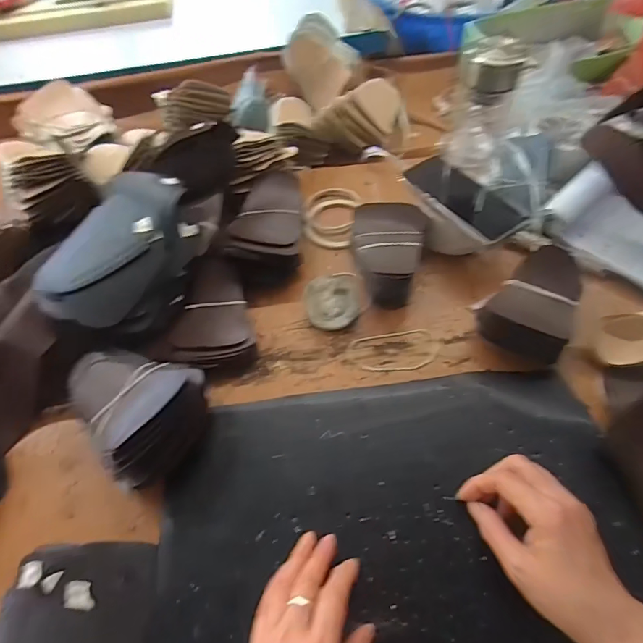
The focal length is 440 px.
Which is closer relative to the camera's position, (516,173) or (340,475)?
(340,475)

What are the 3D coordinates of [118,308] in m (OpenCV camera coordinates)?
(-0.211, -0.013, 0.460)

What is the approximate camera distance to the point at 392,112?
76.4cm

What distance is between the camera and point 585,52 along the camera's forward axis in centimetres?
76.3

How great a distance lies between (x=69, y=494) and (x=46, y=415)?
9.9 cm

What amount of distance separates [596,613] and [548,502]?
70mm

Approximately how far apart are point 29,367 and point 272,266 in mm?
280

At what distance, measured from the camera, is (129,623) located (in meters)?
0.345

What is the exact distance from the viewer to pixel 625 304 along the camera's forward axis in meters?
0.519

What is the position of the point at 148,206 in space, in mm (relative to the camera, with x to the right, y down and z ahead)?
(-195, -130, 499)

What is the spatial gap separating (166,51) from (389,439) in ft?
2.849

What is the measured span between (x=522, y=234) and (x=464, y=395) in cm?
25.7

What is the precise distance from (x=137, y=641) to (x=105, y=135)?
674 millimetres

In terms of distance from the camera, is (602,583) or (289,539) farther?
(289,539)

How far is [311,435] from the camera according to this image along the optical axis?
0.430 meters

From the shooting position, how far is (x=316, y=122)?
29.00 inches

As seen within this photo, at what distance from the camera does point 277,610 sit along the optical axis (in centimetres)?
31.4

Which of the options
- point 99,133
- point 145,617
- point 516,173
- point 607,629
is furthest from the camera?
point 99,133

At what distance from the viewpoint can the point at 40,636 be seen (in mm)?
330

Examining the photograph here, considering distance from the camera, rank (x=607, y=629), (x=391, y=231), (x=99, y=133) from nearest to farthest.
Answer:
(x=607, y=629), (x=391, y=231), (x=99, y=133)

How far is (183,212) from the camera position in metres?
0.583

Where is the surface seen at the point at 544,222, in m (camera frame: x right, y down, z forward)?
(0.284, -0.126, 0.562)

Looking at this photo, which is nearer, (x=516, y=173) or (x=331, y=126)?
(x=516, y=173)
